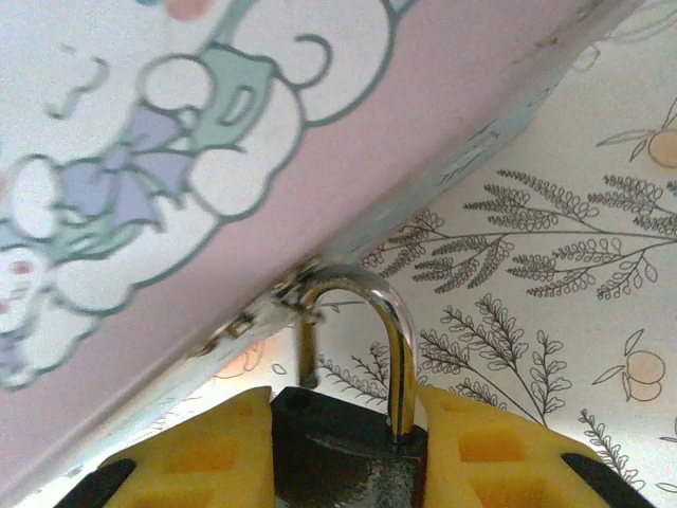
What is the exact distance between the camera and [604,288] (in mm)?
114

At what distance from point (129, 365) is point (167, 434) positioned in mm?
24

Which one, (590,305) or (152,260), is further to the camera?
(590,305)

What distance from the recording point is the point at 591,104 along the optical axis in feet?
0.382

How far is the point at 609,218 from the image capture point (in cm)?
11.4

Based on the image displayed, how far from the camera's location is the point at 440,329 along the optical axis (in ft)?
0.396

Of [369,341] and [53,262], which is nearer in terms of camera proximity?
[53,262]

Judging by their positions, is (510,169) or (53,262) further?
(510,169)

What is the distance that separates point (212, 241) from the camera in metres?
0.053

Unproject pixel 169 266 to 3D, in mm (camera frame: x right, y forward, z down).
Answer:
(-22, 53, 2)

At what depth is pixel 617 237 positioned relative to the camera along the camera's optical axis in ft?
0.373

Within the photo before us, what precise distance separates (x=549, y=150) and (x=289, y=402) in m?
0.099

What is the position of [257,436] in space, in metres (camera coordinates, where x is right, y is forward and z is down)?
(-0.015, 0.072, 0.032)

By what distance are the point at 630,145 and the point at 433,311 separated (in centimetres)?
7.2

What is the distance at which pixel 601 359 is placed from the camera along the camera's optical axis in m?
0.113

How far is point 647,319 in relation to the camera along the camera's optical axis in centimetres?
11.1

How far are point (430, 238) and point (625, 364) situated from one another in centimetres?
6.3

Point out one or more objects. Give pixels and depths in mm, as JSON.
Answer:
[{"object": "padlock", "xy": [339, 455], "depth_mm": 73}, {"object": "light blue tin", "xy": [212, 127], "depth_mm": 51}]
